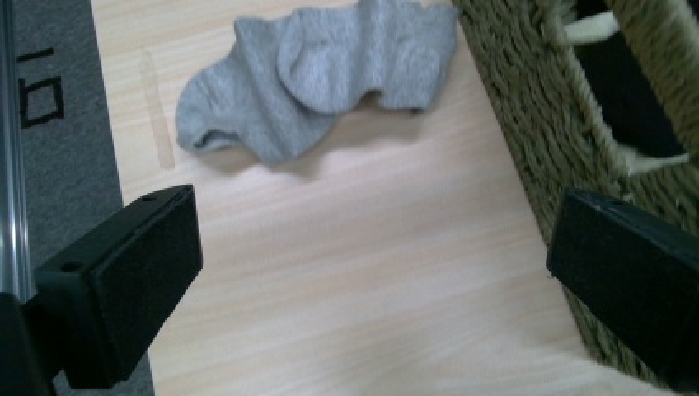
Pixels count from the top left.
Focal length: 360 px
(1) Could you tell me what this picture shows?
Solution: It shows a pair of grey socks lying on a light wooden surface next to a woven basket-like container, with two black gripper fingers at the sides.
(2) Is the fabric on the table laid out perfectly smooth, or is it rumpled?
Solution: It is rumpled, with visible folds and creases.
(3) Where along the depth axis is the spot at x=58, y=304, counting from the camera?
Solution: 2.2 inches.
(4) Along the viewing direction, how far away is the spot at x=289, y=38?
Solution: 8.0 inches.
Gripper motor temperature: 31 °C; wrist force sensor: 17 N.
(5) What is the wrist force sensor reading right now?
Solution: The wrist force sensor reads 17 N.
(6) Is the crumpled grey sock seen at x=317, y=80 more in the foreground than the metal rail seen at x=12, y=165? Yes or no?
Solution: Yes.
(7) Looking at this photo, is the spot at x=40, y=172 or the spot at x=312, y=20 farther from where the picture was taken?
Solution: The spot at x=40, y=172.
